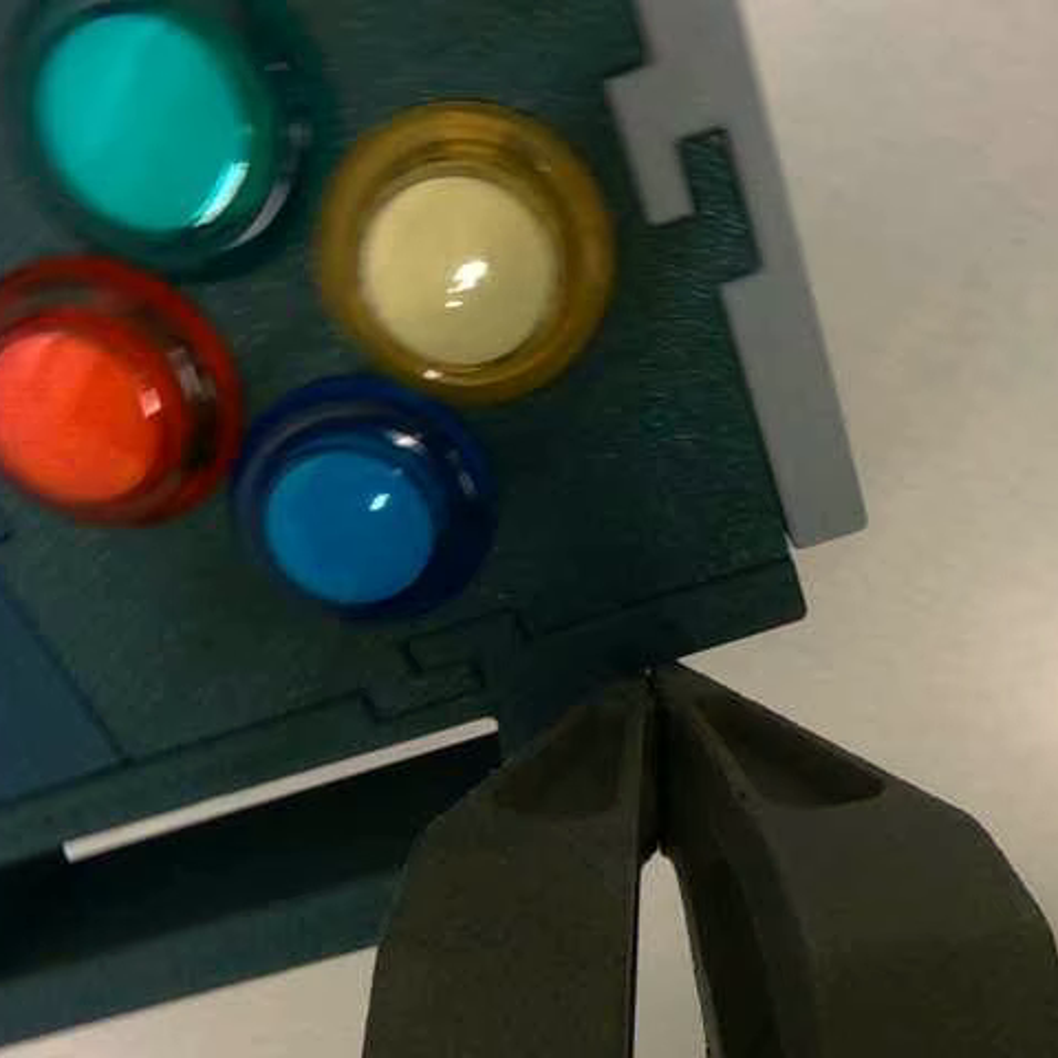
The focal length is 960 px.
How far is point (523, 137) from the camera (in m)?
0.09
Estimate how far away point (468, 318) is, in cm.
9.3
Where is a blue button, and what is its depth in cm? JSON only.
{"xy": [349, 523], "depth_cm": 9.9}
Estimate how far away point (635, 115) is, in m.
0.09
